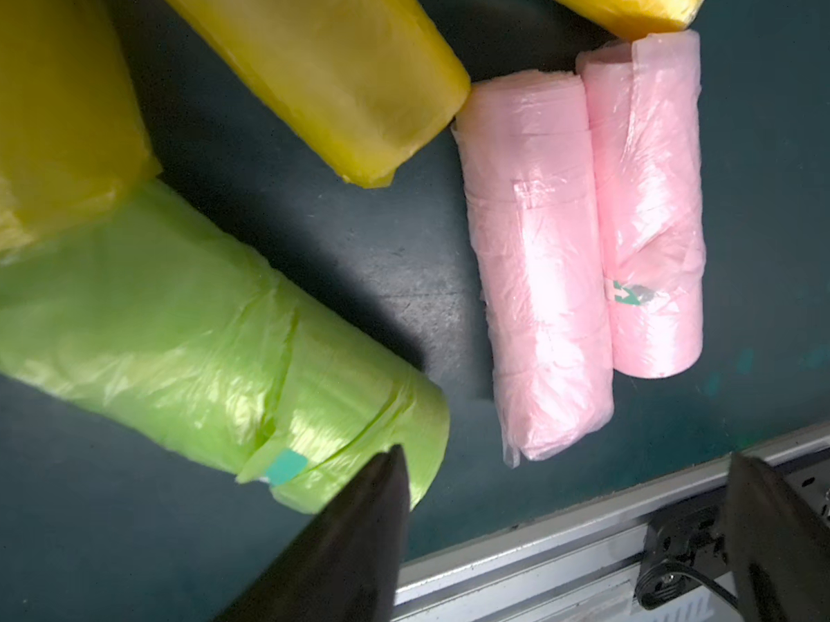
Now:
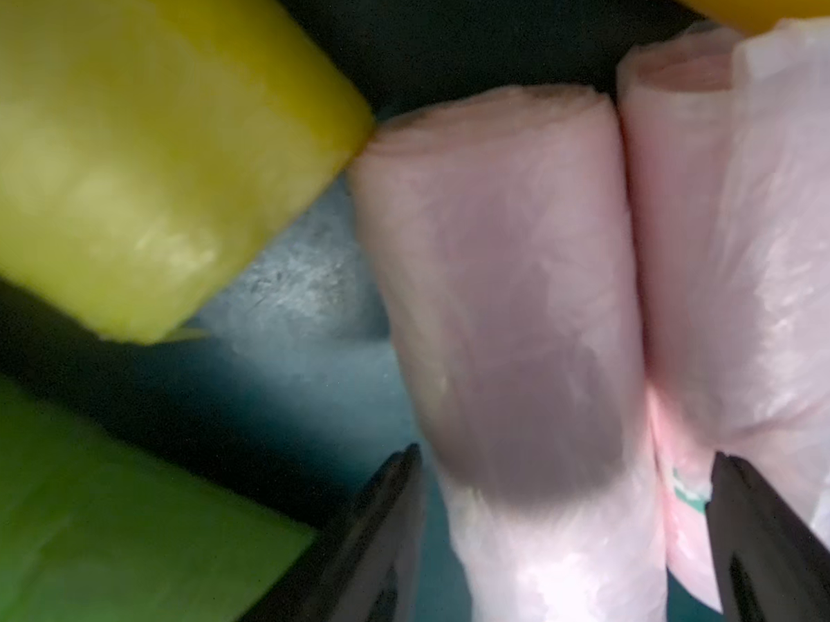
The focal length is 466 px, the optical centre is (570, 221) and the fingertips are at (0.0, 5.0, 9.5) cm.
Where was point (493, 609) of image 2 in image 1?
[530, 357]
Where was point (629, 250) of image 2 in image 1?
[590, 146]
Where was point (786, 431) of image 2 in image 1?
[667, 236]
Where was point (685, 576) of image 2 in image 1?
[622, 355]
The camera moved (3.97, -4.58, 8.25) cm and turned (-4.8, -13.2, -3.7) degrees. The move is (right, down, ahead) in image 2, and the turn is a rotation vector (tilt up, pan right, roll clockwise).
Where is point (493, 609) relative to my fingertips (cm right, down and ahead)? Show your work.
Same point in image 1: (530, 357)
Lens distortion: small
Corrected for the turn = (530, 357) rotated by (4.8, 13.2, 3.7) degrees = (630, 317)
Shift in y = 317 - 609 = -292 px
Pixels from centre = 317 - 221 = 96 px
Depth = (focal length * move down - pixels from centre * move ahead) / shift = (466 * (-4.58) - 96 * 8.25) / (-292) = (-2134.28 - 792) / (-292) = -2926.28 / (-292) = 10.0 cm
Right of the camera ~ -1.6 cm
Down from the camera ~ 7.8 cm
Offset = (right, down, depth) - fingertips = (-1.6, 7.8, 10.0) - (0.0, 5.0, 9.5) = (-1.6, 2.8, 0.5) cm
Between the fingers? no
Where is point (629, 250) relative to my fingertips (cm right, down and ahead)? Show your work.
Same point in image 1: (590, 146)
Lens distortion: small, but non-square pixels can throw off triangulation
Estimated depth ~ 8.7 cm
Right of the camera = (x - centre x) * depth / focal length = (629 - 570) * 8.7 / 466 = 1.1 cm
Down from the camera = (y - centre y) * depth / focal length = (250 - 221) * 8.7 / 466 = 0.5 cm
Offset = (right, down, depth) - fingertips = (1.1, 0.5, 8.7) - (0.0, 5.0, 9.5) = (1.1, -4.5, -0.8) cm
Between the fingers? no
